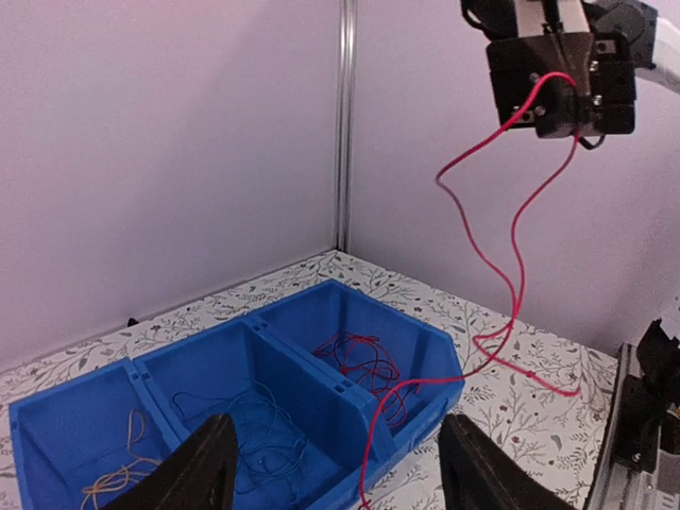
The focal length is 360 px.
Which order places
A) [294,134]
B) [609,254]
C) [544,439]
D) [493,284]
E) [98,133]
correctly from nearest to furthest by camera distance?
[544,439] < [98,133] < [609,254] < [493,284] < [294,134]

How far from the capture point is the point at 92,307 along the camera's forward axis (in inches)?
21.37

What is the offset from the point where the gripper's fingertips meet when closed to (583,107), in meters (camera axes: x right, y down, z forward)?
(0.111, -0.116, 0.035)

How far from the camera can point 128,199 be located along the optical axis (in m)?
0.548

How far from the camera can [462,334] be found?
1.951 feet

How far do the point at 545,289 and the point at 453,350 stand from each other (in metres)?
0.361

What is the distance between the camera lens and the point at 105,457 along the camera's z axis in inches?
12.34

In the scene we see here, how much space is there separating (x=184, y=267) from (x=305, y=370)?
16.77 inches

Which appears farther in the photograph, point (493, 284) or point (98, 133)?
point (493, 284)

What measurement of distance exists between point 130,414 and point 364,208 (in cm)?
71.3

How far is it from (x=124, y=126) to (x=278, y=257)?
46.1cm

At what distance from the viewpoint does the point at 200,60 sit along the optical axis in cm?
56.3

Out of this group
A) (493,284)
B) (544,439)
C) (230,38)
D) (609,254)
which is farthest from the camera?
(493,284)

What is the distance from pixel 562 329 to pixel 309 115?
0.719 m

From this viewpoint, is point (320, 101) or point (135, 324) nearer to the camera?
point (135, 324)

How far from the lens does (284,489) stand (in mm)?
318

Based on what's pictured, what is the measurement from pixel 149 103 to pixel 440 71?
1.850 ft

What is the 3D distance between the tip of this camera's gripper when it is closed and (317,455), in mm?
323

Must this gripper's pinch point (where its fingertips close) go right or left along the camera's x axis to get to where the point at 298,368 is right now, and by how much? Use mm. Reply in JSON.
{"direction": "left", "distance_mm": 40}

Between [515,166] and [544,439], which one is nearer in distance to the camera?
[544,439]

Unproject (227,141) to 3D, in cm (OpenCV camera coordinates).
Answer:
(-21.2, -21.1, 66.2)

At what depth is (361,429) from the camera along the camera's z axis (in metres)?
0.306

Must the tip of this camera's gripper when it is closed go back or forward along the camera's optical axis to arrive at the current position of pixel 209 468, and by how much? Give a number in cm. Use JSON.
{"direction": "back", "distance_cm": 1.9}

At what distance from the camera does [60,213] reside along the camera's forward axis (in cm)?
46.2

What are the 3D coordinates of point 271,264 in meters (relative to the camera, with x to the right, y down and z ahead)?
(-0.153, 0.032, 0.839)

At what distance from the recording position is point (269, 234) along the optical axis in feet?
2.647

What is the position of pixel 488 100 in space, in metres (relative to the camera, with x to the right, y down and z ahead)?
(0.293, -0.290, 0.619)
